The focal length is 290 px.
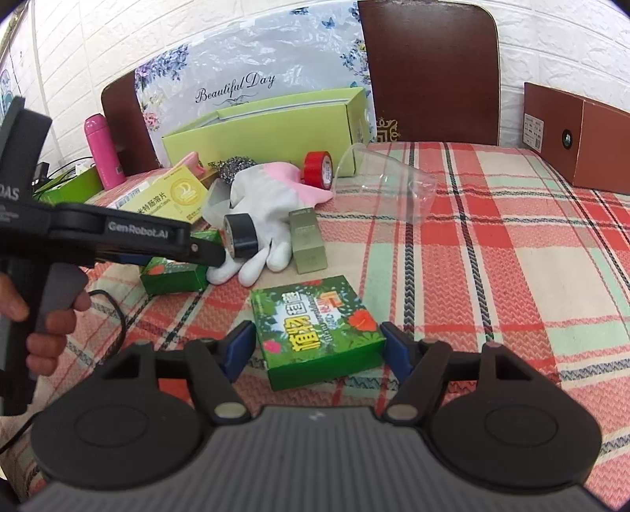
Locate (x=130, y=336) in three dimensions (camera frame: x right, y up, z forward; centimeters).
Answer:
(-14.4, -6.3, 18.9)

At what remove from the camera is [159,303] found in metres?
0.214

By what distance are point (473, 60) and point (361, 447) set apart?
1.622ft

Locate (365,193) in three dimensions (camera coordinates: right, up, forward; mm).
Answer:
(54, 67, 310)

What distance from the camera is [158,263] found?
225 millimetres

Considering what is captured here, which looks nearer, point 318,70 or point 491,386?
point 491,386

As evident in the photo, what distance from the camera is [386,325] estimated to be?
4.93 inches

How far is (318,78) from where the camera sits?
41.4 cm

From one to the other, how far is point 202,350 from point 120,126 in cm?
74.5

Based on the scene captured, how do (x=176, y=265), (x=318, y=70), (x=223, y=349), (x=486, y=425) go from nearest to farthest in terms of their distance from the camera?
(x=486, y=425), (x=223, y=349), (x=176, y=265), (x=318, y=70)

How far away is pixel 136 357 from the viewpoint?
7.4 cm

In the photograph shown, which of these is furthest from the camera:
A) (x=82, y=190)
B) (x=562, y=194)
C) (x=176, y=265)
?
(x=82, y=190)

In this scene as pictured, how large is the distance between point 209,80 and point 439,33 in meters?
0.408

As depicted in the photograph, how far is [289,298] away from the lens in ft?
0.485

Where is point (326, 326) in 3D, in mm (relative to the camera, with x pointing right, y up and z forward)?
(5, -32, 130)

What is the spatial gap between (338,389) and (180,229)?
125 mm

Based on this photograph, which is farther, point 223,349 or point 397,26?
point 397,26

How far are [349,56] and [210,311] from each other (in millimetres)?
414

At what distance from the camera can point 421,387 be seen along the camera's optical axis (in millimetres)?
66

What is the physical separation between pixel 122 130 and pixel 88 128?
0.315ft

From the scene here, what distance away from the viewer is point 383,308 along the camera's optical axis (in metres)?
0.184

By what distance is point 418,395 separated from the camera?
0.062 m

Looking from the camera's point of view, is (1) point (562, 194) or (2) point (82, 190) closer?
(1) point (562, 194)
